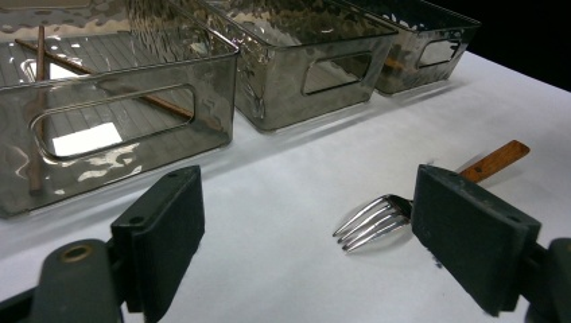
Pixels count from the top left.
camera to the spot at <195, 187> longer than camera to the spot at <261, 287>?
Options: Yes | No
No
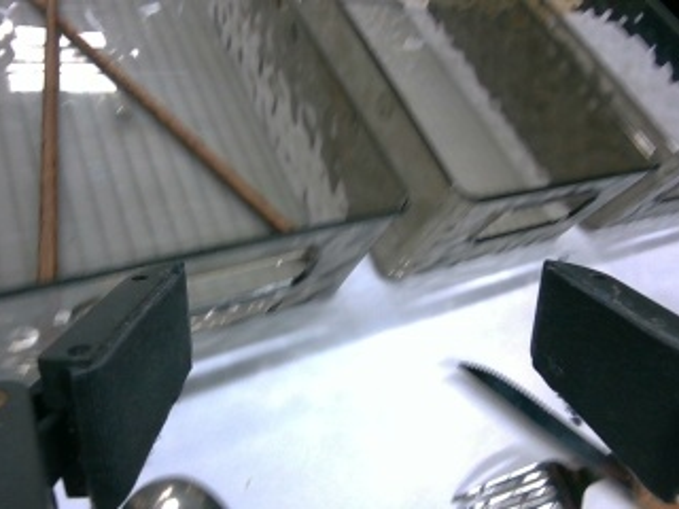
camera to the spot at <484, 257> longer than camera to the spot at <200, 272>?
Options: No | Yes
Yes
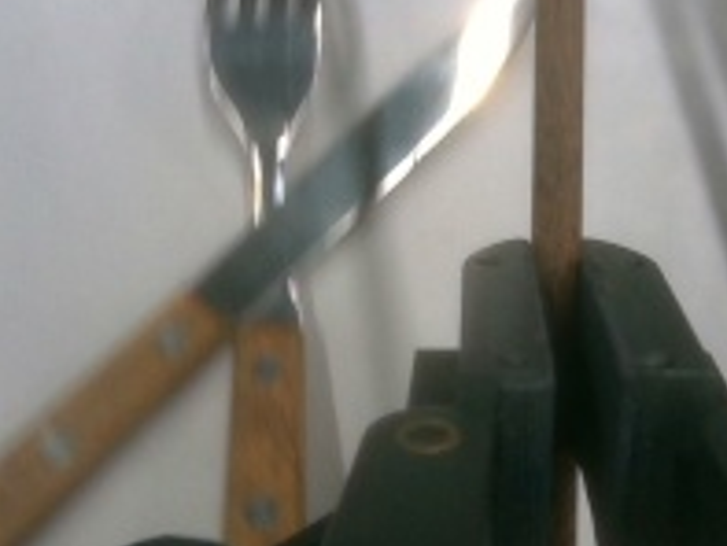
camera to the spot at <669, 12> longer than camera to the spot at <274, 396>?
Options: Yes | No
Yes
